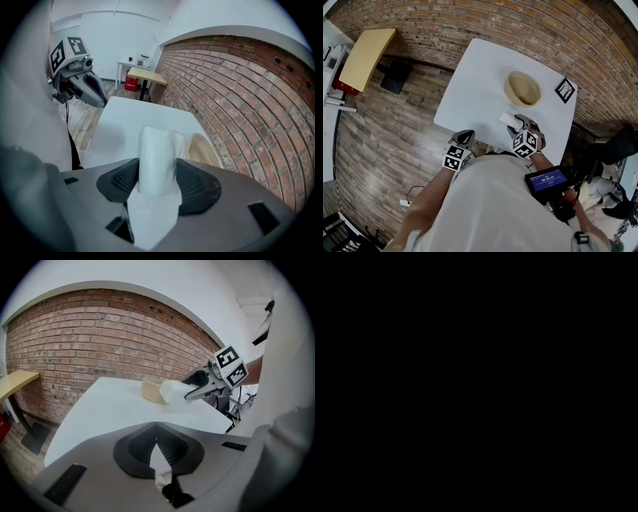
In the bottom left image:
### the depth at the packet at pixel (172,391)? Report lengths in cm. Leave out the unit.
20.9

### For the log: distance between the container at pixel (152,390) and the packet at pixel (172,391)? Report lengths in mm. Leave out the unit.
164

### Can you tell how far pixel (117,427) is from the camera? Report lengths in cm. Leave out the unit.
18.8

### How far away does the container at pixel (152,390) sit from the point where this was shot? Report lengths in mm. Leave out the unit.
357

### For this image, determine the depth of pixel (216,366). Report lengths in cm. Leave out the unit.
17.2

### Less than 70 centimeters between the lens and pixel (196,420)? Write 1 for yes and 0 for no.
1

